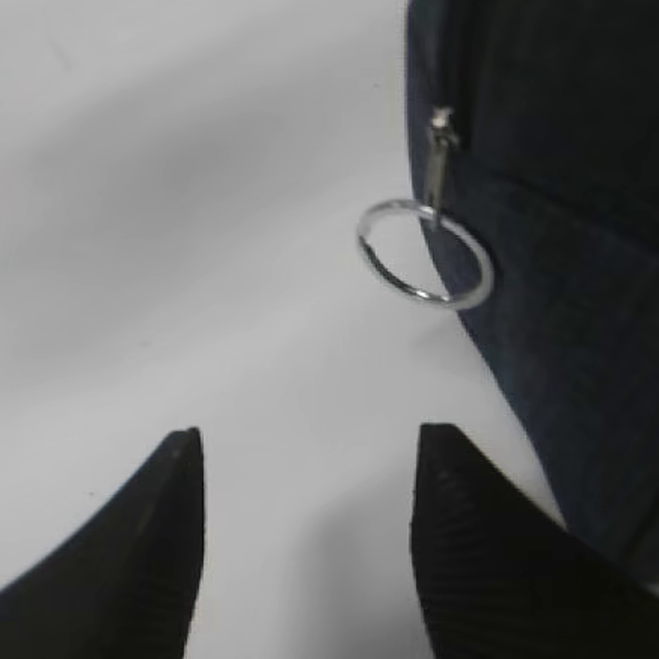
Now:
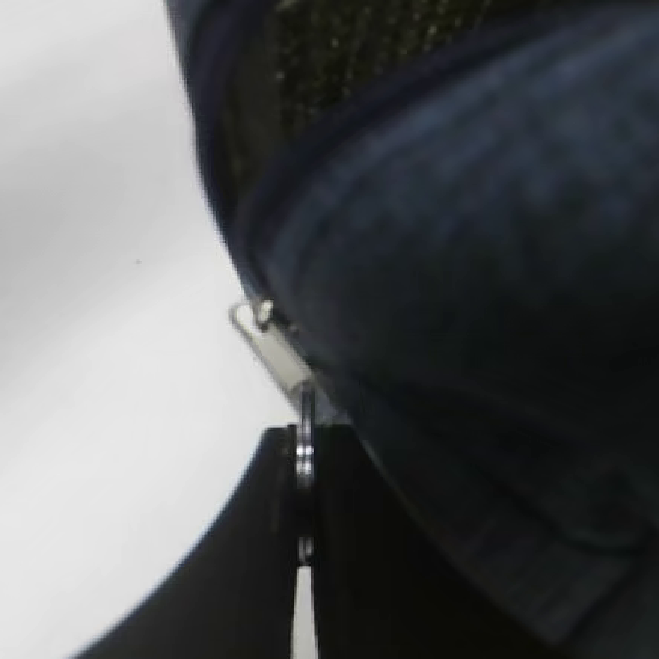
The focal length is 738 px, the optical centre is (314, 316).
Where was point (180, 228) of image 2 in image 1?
[328, 174]
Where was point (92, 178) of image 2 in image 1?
[253, 133]
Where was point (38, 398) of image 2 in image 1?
[203, 303]
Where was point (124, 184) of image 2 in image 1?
[280, 139]
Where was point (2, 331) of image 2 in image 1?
[173, 249]
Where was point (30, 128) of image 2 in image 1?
[201, 94]
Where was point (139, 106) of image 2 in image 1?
[295, 77]
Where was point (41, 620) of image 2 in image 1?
hidden
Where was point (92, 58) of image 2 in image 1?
[256, 39]
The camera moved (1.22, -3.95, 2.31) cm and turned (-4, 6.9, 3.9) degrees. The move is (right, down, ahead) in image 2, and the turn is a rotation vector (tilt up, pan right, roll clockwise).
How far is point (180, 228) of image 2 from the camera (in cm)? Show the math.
Same point in image 1: (328, 174)
Lens distortion: small
Corrected for the turn = (328, 174) rotated by (4, -6.9, -3.9) degrees = (227, 121)
Shift in y = 121 - 228 = -107 px
Pixels from centre = 121 - 316 = -195 px
Depth = (focal length · move down - pixels from centre · move ahead) / shift = (738 · (-3.95) - (-195) · 2.31) / (-107) = (-2915.1 - (-450.45)) / (-107) = -2464.65 / (-107) = 23.0 cm
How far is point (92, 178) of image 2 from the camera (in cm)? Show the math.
Same point in image 1: (253, 133)
Lens distortion: small
Corrected for the turn = (253, 133) rotated by (4, -6.9, -3.9) degrees = (145, 81)
Shift in y = 81 - 178 = -97 px
Pixels from centre = 81 - 316 = -235 px
Depth = (focal length · move down - pixels from centre · move ahead) / shift = (738 · (-3.95) - (-235) · 2.31) / (-97) = (-2915.1 - (-542.85)) / (-97) = -2372.25 / (-97) = 24.5 cm
